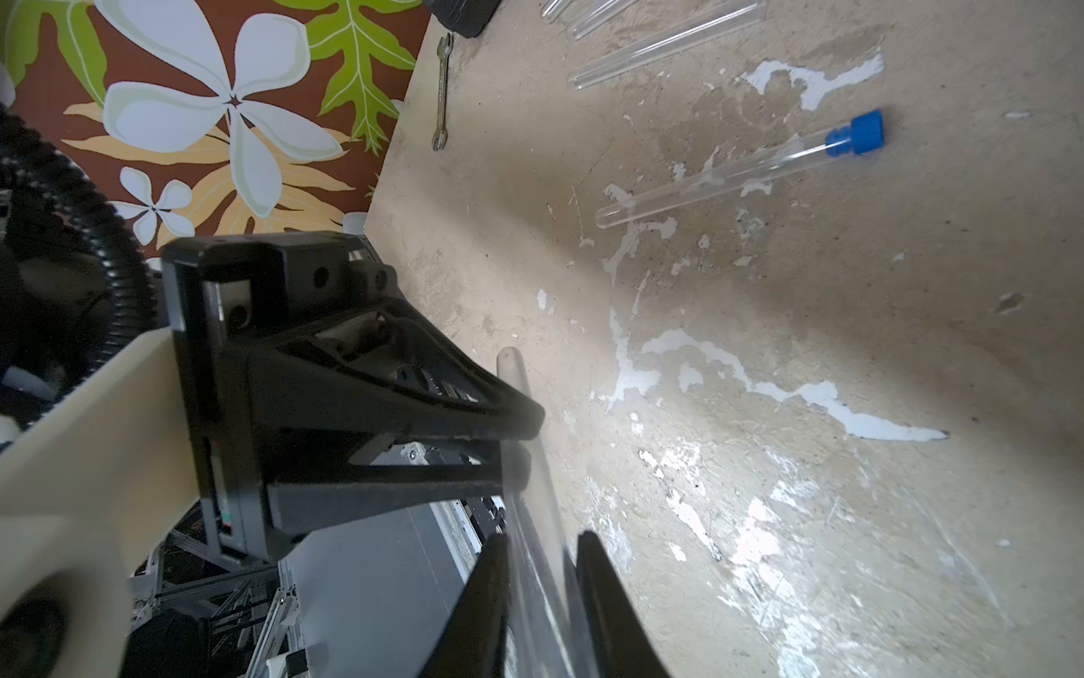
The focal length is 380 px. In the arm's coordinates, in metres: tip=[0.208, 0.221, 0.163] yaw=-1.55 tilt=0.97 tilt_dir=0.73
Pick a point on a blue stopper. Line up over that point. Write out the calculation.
Blue stopper: at (867, 125)
Where the gripper would land: (741, 487)
Offset right in the picture: about 0.075 m
Offset up in the picture: about 0.154 m
Picture right, in the arm's axes = (cos(yaw), sin(yaw)) = (cos(-1.55), sin(-1.55)) = (0.021, -1.000)
Picture up, in the arm's axes = (-sin(yaw), cos(yaw)) = (1.000, 0.021)
Move = offset right * picture right + offset up * picture up = 0.075 * (0.021, -1.000) + 0.154 * (1.000, 0.021) = (0.156, -0.072) m
New position = tip + move = (0.208, 0.221) + (0.156, -0.072) = (0.364, 0.149) m
Distance to move = sqrt(0.156^2 + (-0.072)^2) = 0.172 m
Lined up to begin with (within 0.02 m)? 0.172 >= 0.02, so no
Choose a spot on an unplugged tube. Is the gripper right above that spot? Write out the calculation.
Unplugged tube: at (585, 24)
Where the gripper would land: (741, 487)
Offset right in the picture: about -0.086 m
Offset up in the picture: about 0.344 m
Picture right, in the arm's axes = (cos(yaw), sin(yaw)) = (cos(-1.55), sin(-1.55)) = (0.021, -1.000)
Picture up, in the arm's axes = (-sin(yaw), cos(yaw)) = (1.000, 0.021)
Move = offset right * picture right + offset up * picture up = -0.086 * (0.021, -1.000) + 0.344 * (1.000, 0.021) = (0.342, 0.093) m
New position = tip + move = (0.208, 0.221) + (0.342, 0.093) = (0.550, 0.314) m
Distance to move = sqrt(0.342^2 + 0.093^2) = 0.354 m
Lined up (within 0.02 m)? 0.354 >= 0.02, so no
